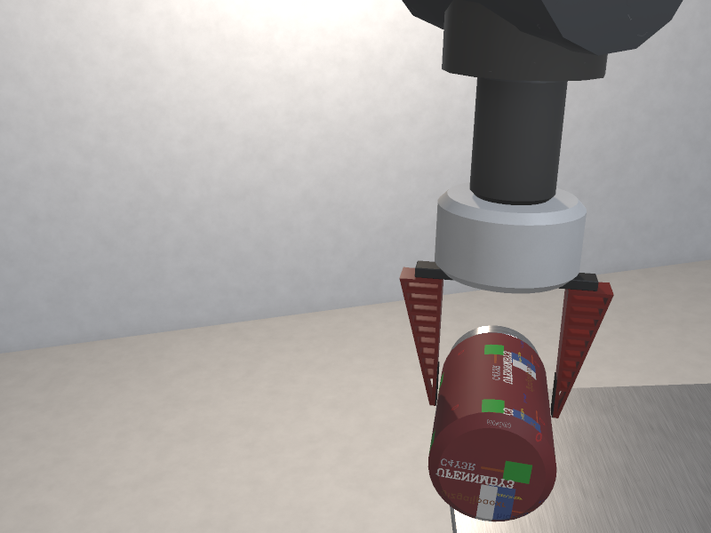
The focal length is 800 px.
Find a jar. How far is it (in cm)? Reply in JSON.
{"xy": [492, 427], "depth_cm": 42.0}
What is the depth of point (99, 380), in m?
2.778
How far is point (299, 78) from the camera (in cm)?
277.5
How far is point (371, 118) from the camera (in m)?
2.875
